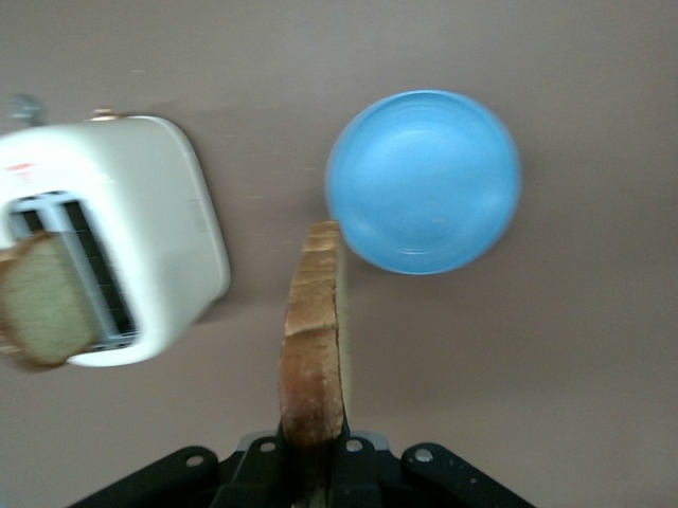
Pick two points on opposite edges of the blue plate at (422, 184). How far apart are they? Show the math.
Actual size ~ 19.9 cm
Edge pixels: (422, 90), (422, 273)
Apparent size = 273 - 90 = 183 px
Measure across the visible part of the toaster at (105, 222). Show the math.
Actual size ~ 21.6 cm
Edge pixels: (77, 123), (144, 359)
Apparent size = sqrt((144 - 77)**2 + (359 - 123)**2) = 245 px
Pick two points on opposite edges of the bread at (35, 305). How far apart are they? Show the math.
Actual size ~ 10.2 cm
Edge pixels: (11, 248), (60, 363)
Apparent size = sqrt((60 - 11)**2 + (363 - 248)**2) = 125 px
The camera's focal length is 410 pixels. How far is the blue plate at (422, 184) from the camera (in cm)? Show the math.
Depth = focal length * actual size / apparent size = 410 * 19.9 / 183 = 44.6 cm
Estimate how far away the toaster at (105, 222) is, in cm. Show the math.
Depth = focal length * actual size / apparent size = 410 * 21.6 / 245 = 36.1 cm
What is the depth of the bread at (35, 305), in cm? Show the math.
Depth = focal length * actual size / apparent size = 410 * 10.2 / 125 = 33.5 cm
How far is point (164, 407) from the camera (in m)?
0.616
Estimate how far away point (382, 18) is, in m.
0.408
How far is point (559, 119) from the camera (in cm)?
42.5
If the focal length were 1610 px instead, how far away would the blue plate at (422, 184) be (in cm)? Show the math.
Depth = focal length * actual size / apparent size = 1610 * 19.9 / 183 = 175.1 cm
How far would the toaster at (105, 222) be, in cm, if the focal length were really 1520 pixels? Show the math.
Depth = focal length * actual size / apparent size = 1520 * 21.6 / 245 = 134.0 cm
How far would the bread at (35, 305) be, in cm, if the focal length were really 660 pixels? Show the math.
Depth = focal length * actual size / apparent size = 660 * 10.2 / 125 = 53.9 cm
